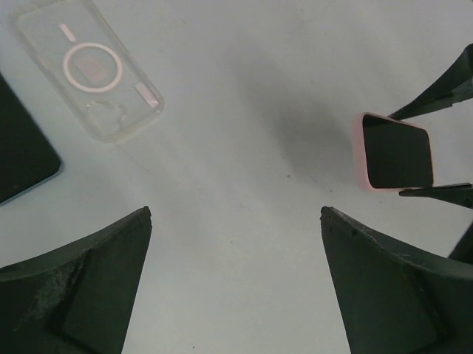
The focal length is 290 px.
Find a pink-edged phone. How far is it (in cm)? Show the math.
Location: (392, 149)
Endpoints: (388, 118), (396, 190)
Size in the image = √((396 − 388)² + (190 − 118)²) = 72 px
Actual size ≈ 7.3 cm
Depth = focal length × actual size / size in the image = 290 × 7.3 / 72 = 29.4 cm
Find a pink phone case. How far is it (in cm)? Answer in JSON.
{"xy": [357, 128], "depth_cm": 26.5}
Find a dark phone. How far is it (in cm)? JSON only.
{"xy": [30, 160], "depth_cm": 25.5}
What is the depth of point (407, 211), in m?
0.404
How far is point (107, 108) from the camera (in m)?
0.290
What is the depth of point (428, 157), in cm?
33.0
